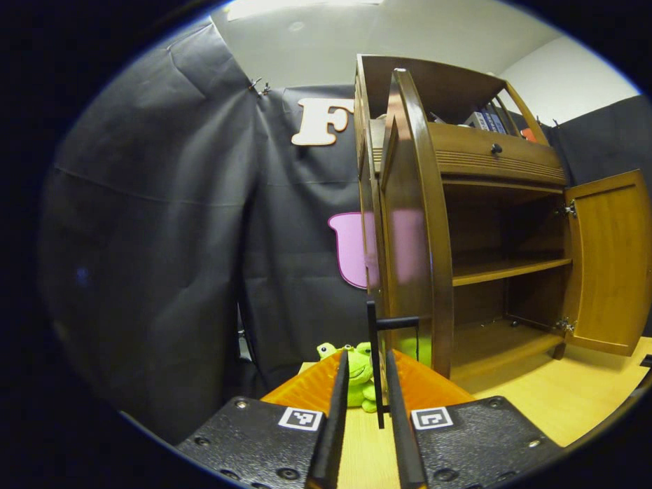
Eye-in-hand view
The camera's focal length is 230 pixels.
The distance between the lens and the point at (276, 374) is 62.7 centimetres.
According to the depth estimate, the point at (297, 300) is 75.2 centimetres from the camera.
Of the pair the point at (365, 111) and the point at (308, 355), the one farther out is the point at (308, 355).
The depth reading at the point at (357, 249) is 76.3 centimetres.
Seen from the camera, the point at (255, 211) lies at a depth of 69.5 centimetres.
